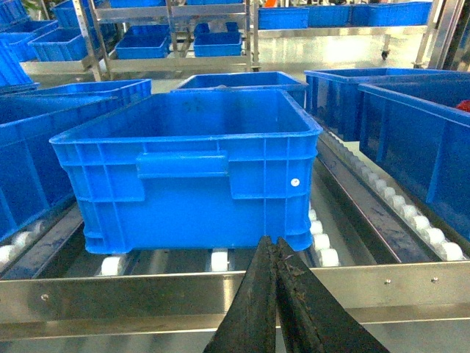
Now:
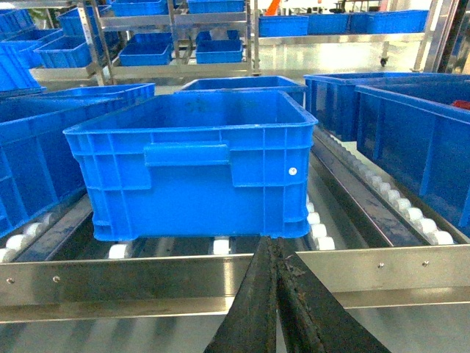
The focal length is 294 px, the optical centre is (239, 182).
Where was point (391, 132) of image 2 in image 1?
[396, 135]
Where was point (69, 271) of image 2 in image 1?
[57, 289]
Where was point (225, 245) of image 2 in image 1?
[223, 257]
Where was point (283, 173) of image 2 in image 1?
[285, 185]
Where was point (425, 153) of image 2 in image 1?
[433, 159]
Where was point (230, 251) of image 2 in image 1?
[229, 265]
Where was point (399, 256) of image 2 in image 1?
[407, 272]
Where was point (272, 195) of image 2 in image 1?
[274, 207]
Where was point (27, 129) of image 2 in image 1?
[15, 133]
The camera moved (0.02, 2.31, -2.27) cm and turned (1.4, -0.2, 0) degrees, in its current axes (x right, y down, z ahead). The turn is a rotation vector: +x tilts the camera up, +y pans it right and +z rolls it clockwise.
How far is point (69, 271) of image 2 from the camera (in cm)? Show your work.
Match in image 1: (57, 289)
Lens distortion: small
Without the rotation = (57, 289) rotated by (-1.4, 0.2, 0) degrees = (57, 297)
Parallax in y = 297 - 271 = 26 px
Pixels from centre = 297 - 182 = 115 px
Depth = (focal length * move down - pixels from centre * move ahead) / parallax = (294 * 2.31 - 115 * (-2.27)) / 26 = (679.14 - (-261.05)) / 26 = 940.19 / 26 = 36.2 cm
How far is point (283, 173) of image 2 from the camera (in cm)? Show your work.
Match in image 1: (285, 185)
Lens distortion: small
Without the rotation = (285, 185) rotated by (-1.4, 0.2, 0) degrees = (286, 192)
Parallax in y = 192 - 173 = 19 px
Pixels from centre = 192 - 182 = 10 px
Depth = (focal length * move down - pixels from centre * move ahead) / parallax = (294 * 2.31 - 10 * (-2.27)) / 19 = (679.14 - (-22.7)) / 19 = 701.84 / 19 = 36.9 cm
